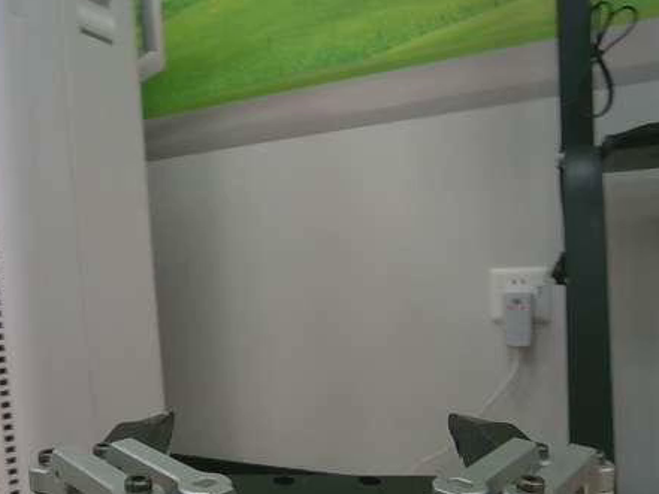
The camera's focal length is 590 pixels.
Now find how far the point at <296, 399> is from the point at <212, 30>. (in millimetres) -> 729 mm
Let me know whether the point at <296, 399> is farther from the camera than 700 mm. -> yes
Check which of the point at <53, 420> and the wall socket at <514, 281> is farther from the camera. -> The wall socket at <514, 281> is the farther one.
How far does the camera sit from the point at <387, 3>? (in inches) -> Depth: 40.0 in.
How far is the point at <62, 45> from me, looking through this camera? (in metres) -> I'd estimate 0.763 m.
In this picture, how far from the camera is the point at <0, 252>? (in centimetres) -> It's 66.3 cm away.
